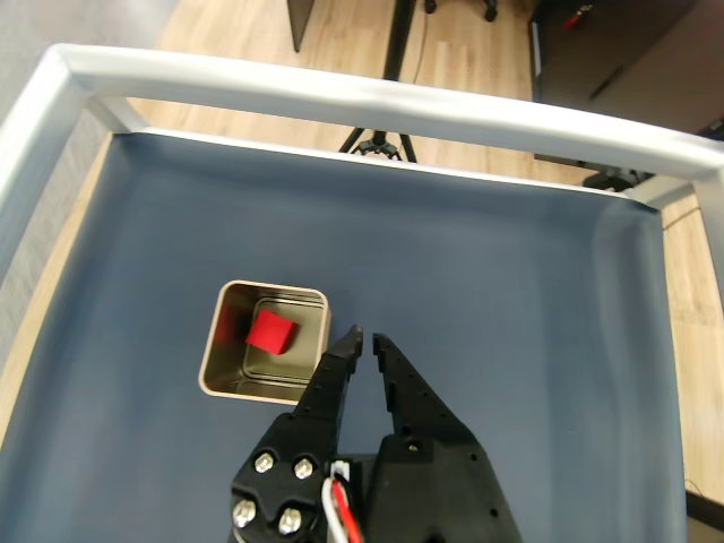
The distance between the camera and the red cube at (x=270, y=333) comes out to 0.265 m.
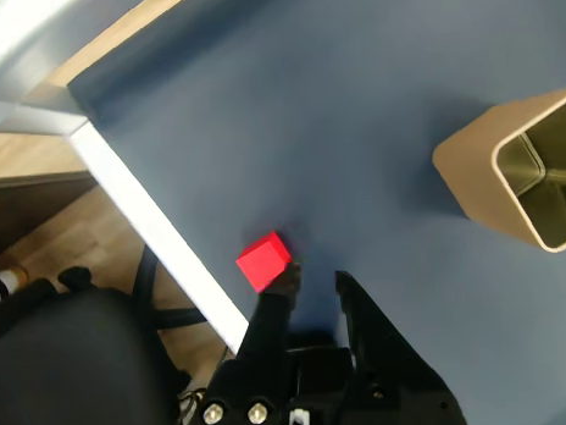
The distance between the camera and the container at (x=556, y=167) comes out to 0.204 m.
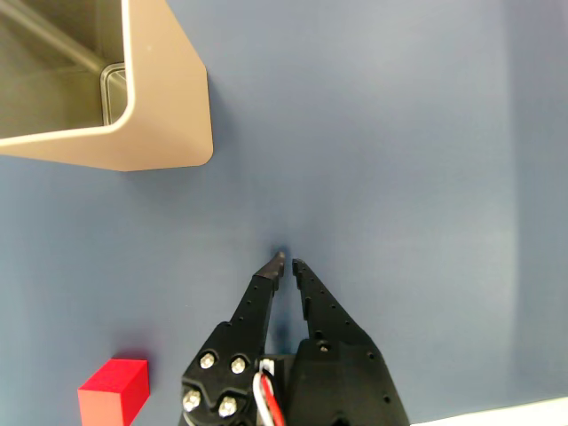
The distance between the camera and the spot at pixel (x=227, y=203) comes out to 0.160 m.
